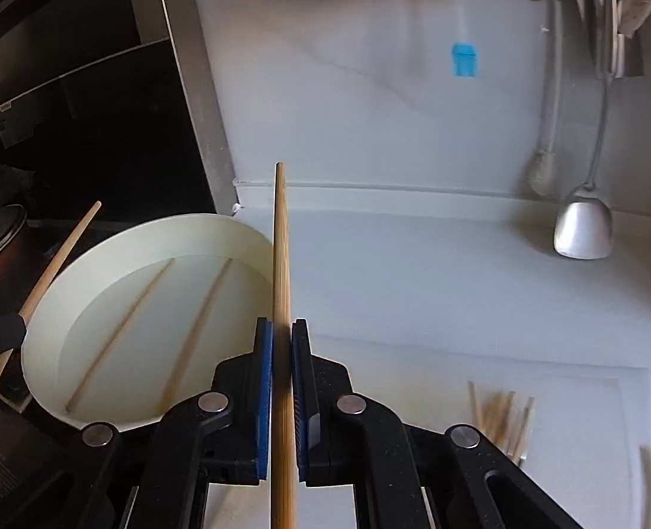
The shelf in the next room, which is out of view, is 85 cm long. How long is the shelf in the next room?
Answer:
85 cm
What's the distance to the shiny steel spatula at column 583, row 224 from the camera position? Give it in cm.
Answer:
Approx. 38.3 centimeters.
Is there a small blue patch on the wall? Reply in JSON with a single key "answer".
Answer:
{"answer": "yes"}
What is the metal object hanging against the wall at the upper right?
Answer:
It is a shiny metal cooking utensil with a long handle and a broad, rounded head.
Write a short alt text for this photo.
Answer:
A black gripper holds a wooden stick upright over a white kitchen counter, beside a round pale pan.
